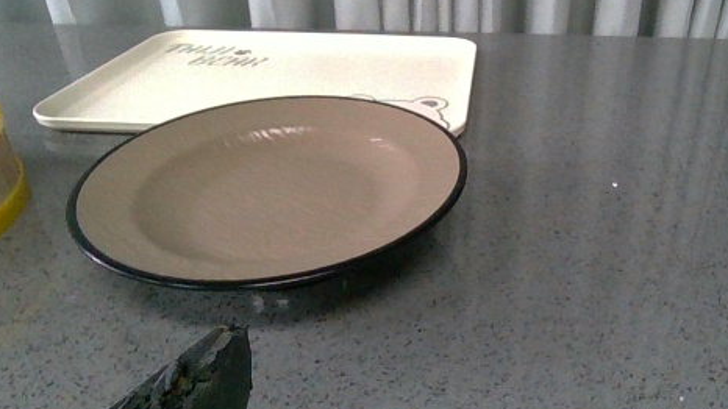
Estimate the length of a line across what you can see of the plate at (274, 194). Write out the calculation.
Actual span ≈ 21.6 cm
Opposite edges: (70, 196), (461, 188)
Span in the image = sqrt((461 - 70)^2 + (196 - 188)^2) = 391 px
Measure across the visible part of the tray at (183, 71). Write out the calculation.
Actual span ≈ 38.2 cm
Opposite edges: (77, 80), (471, 82)
Span in the image = sqrt((471 - 77)^2 + (82 - 80)^2) = 394 px
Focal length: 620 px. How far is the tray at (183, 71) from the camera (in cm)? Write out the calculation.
Depth = focal length * actual span / span in the image = 620 * 38.2 / 394 = 60.1 cm
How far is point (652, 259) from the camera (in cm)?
37.2
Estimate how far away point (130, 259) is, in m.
0.296
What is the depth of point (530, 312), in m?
0.332
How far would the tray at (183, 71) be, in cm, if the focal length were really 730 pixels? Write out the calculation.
Depth = focal length * actual span / span in the image = 730 * 38.2 / 394 = 70.8 cm
